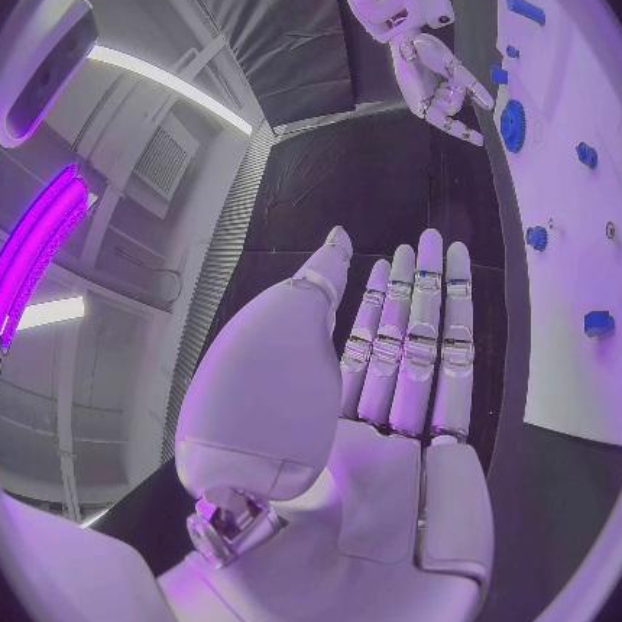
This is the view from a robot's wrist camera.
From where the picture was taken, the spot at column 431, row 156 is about 682 mm away.
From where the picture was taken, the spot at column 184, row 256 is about 1537 mm away.
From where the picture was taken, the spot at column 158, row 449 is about 1189 mm away.
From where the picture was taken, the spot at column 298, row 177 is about 1062 mm away.
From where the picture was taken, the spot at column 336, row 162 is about 942 mm away.
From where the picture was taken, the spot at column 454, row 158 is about 625 mm away.
